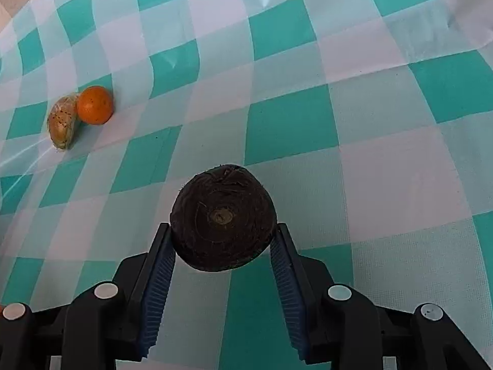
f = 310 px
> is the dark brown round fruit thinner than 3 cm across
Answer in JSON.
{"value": false}
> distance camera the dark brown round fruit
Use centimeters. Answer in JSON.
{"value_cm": 11.5}
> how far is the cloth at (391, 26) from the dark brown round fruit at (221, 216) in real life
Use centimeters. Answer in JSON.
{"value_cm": 19.3}
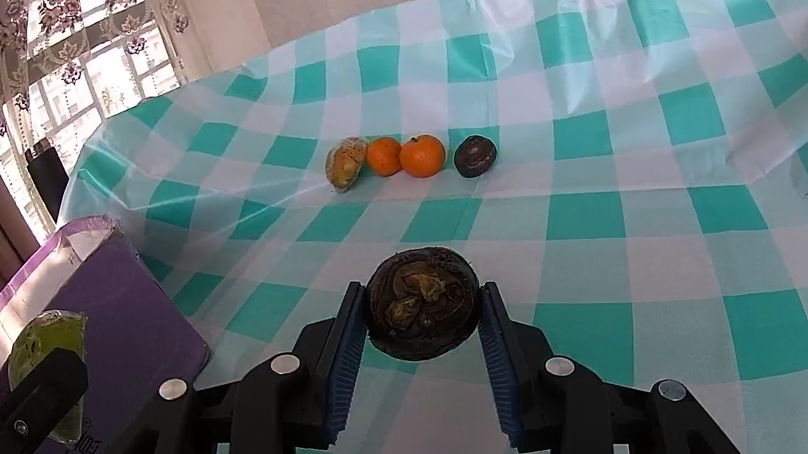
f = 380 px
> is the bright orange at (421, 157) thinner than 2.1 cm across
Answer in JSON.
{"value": false}
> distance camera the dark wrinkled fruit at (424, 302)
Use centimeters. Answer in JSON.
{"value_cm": 10.9}
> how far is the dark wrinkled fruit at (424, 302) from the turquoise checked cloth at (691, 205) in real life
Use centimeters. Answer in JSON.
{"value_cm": 23.4}
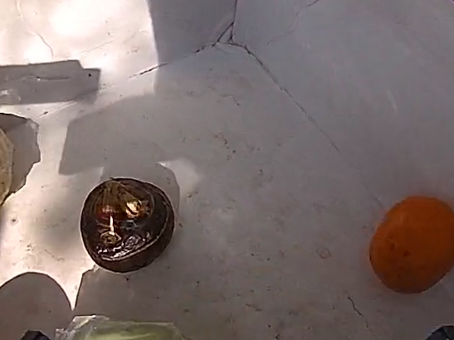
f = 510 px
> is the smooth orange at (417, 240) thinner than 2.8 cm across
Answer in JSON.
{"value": false}
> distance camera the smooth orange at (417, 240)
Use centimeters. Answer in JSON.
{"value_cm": 19.9}
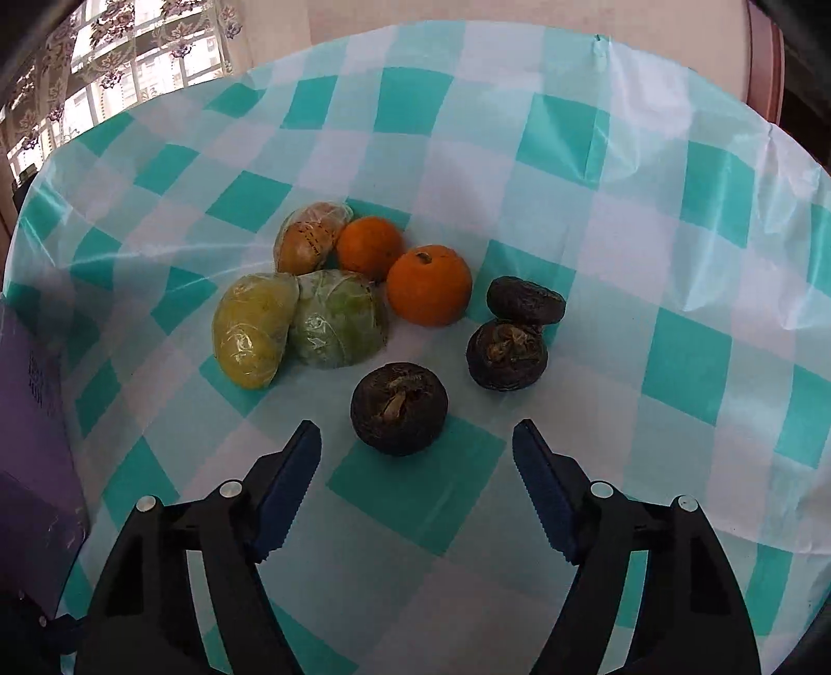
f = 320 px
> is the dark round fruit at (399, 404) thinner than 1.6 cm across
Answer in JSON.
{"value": false}
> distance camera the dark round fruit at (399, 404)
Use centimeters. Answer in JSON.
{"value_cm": 11.9}
